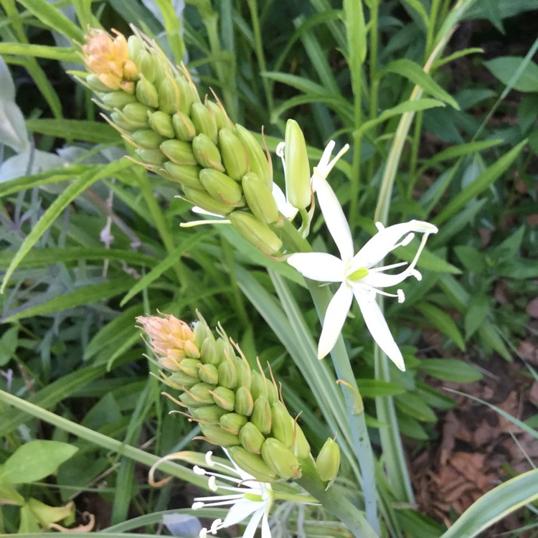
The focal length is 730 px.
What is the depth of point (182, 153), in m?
0.155
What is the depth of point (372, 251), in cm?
18.7
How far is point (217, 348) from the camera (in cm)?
17.1
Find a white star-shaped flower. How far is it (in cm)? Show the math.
Position in the image: (358, 272)
Edges: (322, 176), (398, 367)
Size in the image = sqrt((398 - 322)^2 + (367 - 176)^2) = 206 px
Actual size: about 5.2 cm
Distance from the camera = focal length * actual size / size in the image = 730 * 5.2 / 206 = 18.4 cm
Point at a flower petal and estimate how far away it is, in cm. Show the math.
Position in the image: (387, 242)
Edges: (348, 270), (428, 222)
Size in the image = sqrt((428 - 348)^2 + (270 - 222)^2) = 93 px
Actual size: about 2.4 cm
Distance from the camera = focal length * actual size / size in the image = 730 * 2.4 / 93 = 18.8 cm
